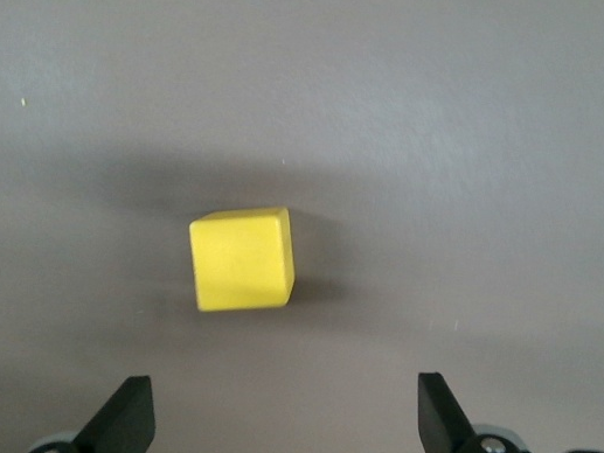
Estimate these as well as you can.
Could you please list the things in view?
A yellow block on a plain grey surface and two dark gripper fingers at the bottom edge are in view.

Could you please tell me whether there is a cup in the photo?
No, there is no cup in the photo.

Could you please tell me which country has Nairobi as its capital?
Kenya

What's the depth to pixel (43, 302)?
about 30.8 cm

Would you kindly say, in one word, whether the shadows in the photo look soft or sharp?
Soft

